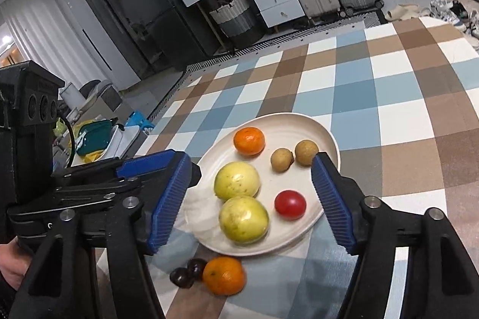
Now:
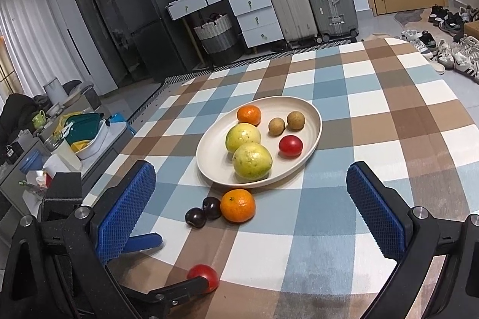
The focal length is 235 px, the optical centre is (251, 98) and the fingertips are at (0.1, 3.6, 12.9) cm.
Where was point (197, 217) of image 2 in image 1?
[182, 280]
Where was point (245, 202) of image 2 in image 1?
[232, 276]
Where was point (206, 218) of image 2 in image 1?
[192, 280]
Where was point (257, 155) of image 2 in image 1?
[246, 219]
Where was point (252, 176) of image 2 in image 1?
[241, 242]
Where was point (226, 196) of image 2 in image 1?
[209, 268]
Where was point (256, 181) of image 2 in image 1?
[248, 247]
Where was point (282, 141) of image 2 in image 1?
[278, 199]
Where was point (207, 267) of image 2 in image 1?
out of view
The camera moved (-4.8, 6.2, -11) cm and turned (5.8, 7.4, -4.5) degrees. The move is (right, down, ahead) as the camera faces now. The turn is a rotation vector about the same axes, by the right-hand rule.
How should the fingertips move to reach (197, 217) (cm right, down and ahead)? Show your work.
Match in image 1: (182, 280)
Lens distortion: too large to triangulate
Estimated depth ~ 27.3 cm
Right of the camera ~ -7.1 cm
Down from the camera ~ 15.7 cm
Offset = (right, down, depth) - fingertips = (-7.1, 15.7, 27.3) - (0.1, 3.6, 12.9) = (-7.2, 12.1, 14.4) cm
Would the fingertips close on that exact spot? no
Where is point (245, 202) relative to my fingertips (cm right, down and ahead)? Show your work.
Match in image 1: (232, 276)
Lens distortion: too large to triangulate
Estimated depth ~ 26.1 cm
Right of the camera ~ -0.7 cm
Down from the camera ~ 12.4 cm
Offset = (right, down, depth) - fingertips = (-0.7, 12.4, 26.1) - (0.1, 3.6, 12.9) = (-0.8, 8.8, 13.2) cm
Would the fingertips close on that exact spot? no
